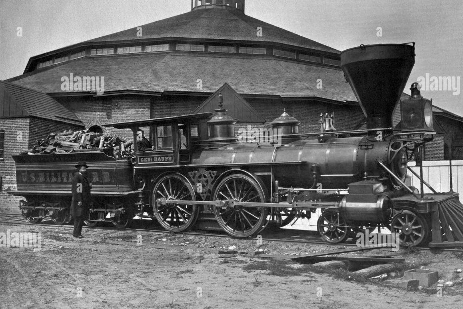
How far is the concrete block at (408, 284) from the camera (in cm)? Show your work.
Endpoints: (397, 284), (419, 284)
Real size ~ 27.4 cm
Apparent size = 419 - 397 = 22 px
Focal length ~ 430 px
Depth = focal length * real size / apparent size = 430 * 27.4 / 22 = 535.5 cm
